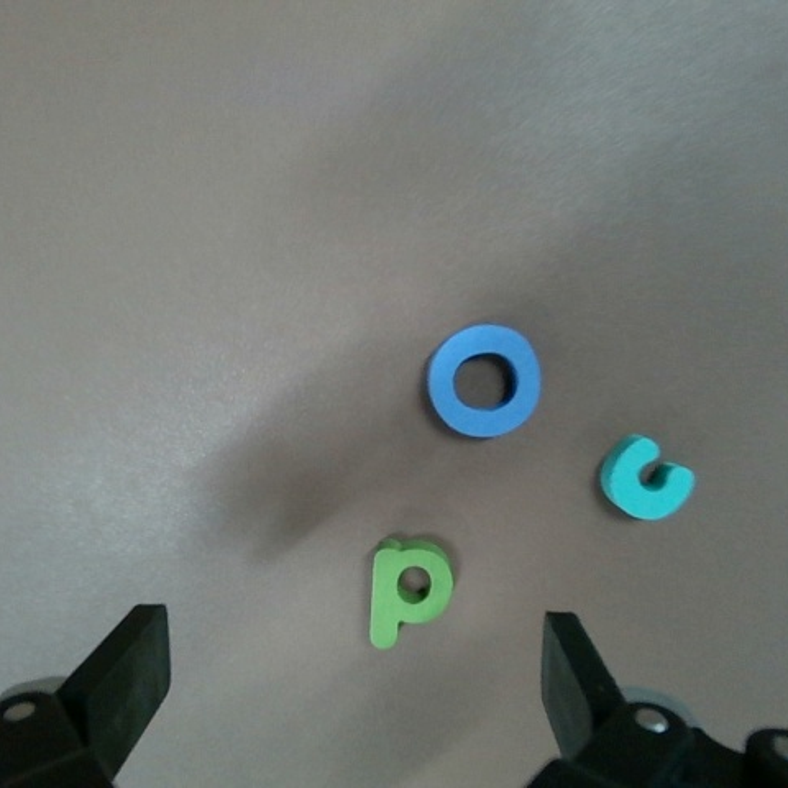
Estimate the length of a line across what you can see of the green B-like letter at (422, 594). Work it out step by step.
True size ≈ 2.4 cm
Endpoints: (373, 593), (450, 596)
Size in pixels = √((450 - 373)² + (596 - 593)²) = 77 px
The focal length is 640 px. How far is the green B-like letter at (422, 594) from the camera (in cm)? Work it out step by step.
Distance = focal length · true size / size in pixels = 640 · 2.4 / 77 = 19.9 cm
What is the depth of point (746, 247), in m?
0.19
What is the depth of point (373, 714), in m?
0.21
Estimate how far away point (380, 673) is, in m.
0.20
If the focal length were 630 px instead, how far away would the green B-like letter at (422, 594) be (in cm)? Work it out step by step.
Distance = focal length · true size / size in pixels = 630 · 2.4 / 77 = 19.6 cm
